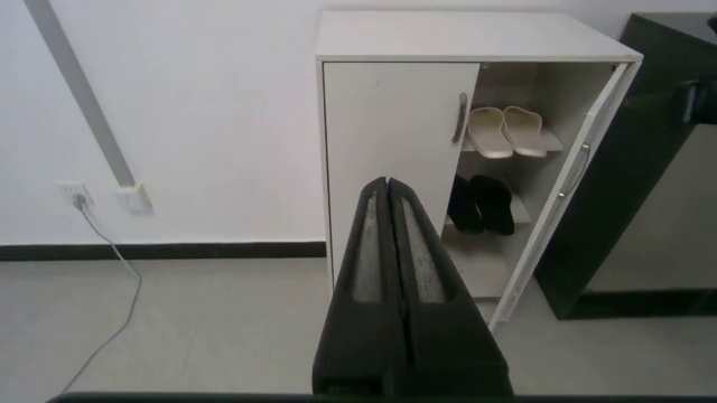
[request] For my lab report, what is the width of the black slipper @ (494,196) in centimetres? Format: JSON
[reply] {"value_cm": 8.9}
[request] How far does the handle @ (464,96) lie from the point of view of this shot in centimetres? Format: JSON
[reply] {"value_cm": 62.4}
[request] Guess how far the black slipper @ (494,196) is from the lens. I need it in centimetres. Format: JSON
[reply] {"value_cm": 97.2}
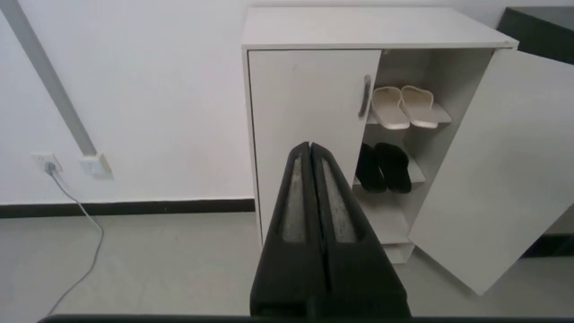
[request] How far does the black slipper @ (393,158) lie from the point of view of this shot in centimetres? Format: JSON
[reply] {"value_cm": 94.2}
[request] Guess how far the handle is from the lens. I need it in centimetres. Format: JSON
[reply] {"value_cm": 59.1}
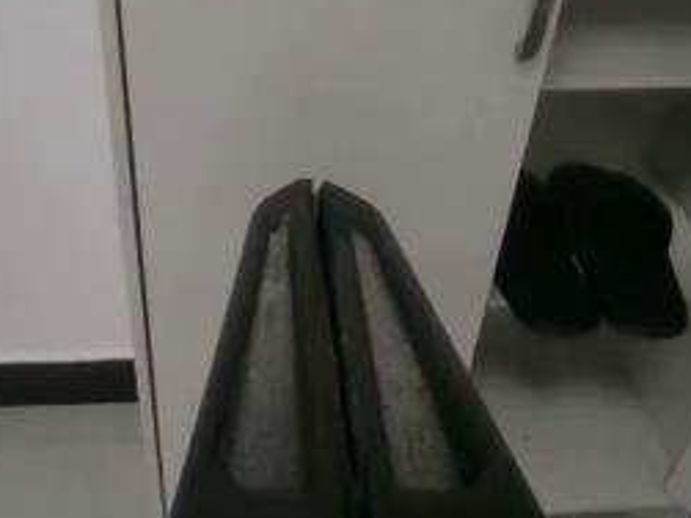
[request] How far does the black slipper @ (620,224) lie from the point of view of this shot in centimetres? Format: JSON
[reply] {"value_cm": 82.7}
